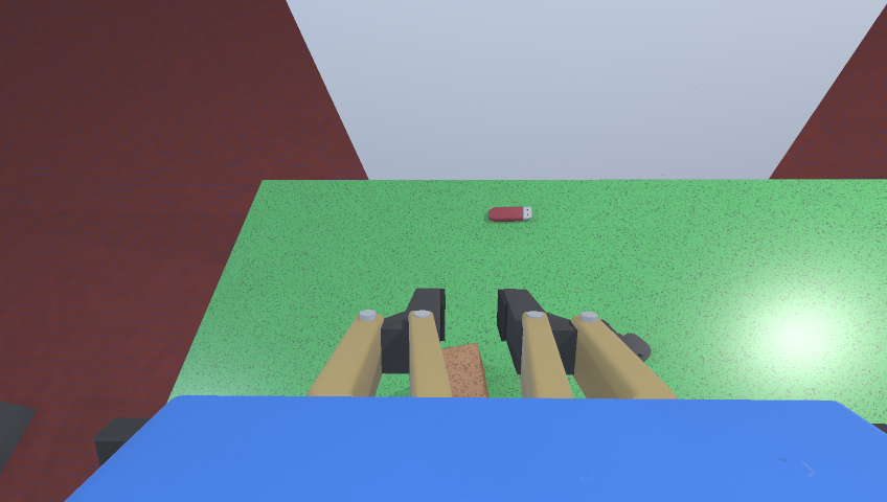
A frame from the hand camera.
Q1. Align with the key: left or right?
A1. Pretty sure it's right.

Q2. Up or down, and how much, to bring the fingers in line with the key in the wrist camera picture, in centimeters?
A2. Estimate: 11.6 cm down.

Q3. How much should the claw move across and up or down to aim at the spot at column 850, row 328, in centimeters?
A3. It needs 32.8 cm to the right and 9.6 cm down.

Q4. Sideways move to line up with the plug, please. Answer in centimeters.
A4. Best guess: 6.1 cm to the right.

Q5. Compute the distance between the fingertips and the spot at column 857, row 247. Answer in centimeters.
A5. It's 44.5 cm.

